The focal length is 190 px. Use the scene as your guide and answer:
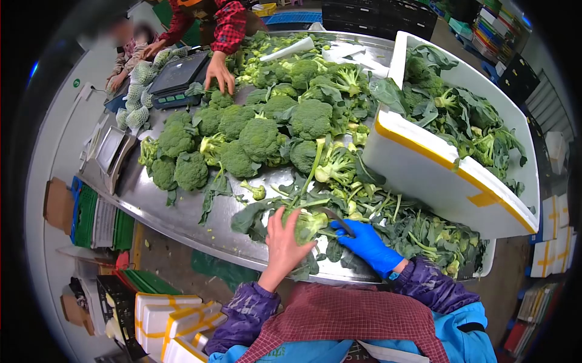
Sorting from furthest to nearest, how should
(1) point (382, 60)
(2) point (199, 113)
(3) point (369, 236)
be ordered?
1. (1) point (382, 60)
2. (2) point (199, 113)
3. (3) point (369, 236)

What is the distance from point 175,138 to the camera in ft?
1.47

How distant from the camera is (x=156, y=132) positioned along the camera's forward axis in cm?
69.9

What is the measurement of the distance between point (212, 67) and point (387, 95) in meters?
0.61

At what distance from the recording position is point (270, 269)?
34.2 centimetres

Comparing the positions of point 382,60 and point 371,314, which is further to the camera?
point 382,60

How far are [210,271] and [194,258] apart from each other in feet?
0.54

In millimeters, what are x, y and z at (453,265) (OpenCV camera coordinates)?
(458, 236, 365)

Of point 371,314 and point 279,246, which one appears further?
point 279,246

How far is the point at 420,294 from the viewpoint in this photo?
0.810 ft

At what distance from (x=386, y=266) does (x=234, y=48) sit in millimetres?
839

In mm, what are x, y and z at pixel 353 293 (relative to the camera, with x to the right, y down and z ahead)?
(90, 172, 251)

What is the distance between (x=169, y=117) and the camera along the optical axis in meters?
0.51

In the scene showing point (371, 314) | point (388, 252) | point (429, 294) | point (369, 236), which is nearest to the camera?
point (371, 314)

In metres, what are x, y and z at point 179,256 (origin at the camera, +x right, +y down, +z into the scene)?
(-0.975, 0.592, 1.259)

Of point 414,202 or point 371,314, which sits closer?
point 371,314

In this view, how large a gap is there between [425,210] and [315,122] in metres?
0.40

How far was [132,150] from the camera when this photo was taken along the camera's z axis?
66.8 cm

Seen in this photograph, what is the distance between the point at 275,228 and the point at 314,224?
0.11 metres

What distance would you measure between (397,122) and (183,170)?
1.809ft

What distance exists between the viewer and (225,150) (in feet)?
1.62

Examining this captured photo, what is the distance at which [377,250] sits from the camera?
13.45 inches

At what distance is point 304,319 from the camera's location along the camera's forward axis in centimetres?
21.6
